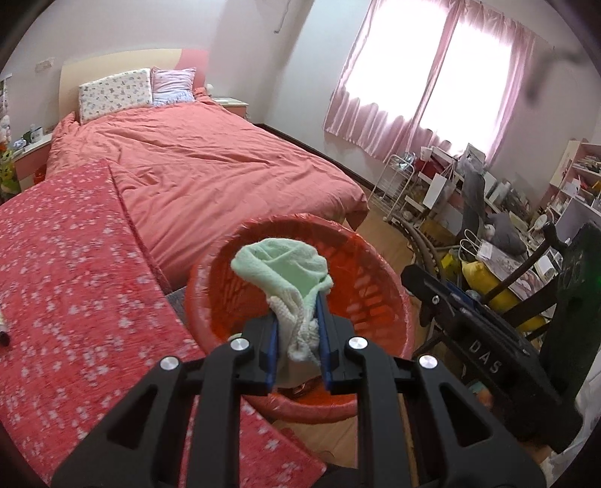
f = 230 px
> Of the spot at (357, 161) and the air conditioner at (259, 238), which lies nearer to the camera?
no air conditioner in view
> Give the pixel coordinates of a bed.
(210, 165)
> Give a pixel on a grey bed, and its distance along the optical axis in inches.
not visible
